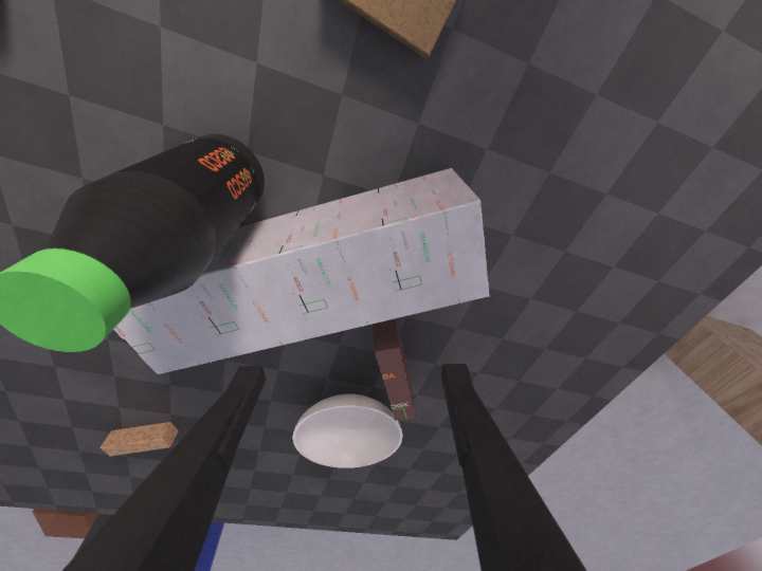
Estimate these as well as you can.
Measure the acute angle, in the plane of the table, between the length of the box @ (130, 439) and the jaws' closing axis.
8°
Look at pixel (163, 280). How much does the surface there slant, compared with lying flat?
67°
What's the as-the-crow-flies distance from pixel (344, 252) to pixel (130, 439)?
0.353 m
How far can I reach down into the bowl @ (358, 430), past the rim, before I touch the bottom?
0.031 m
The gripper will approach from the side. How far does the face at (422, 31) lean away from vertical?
90°
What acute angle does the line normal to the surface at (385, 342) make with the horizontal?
0°
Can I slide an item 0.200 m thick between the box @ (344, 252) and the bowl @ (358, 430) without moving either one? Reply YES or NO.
NO
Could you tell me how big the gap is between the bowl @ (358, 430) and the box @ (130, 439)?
0.141 m
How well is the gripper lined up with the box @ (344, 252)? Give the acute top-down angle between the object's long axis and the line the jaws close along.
14°
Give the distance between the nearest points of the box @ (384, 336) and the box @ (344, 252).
0.040 m
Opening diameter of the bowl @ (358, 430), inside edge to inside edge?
0.108 m
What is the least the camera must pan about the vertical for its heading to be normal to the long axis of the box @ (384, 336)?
78°
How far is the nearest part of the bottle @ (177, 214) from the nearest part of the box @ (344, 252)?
0.010 m
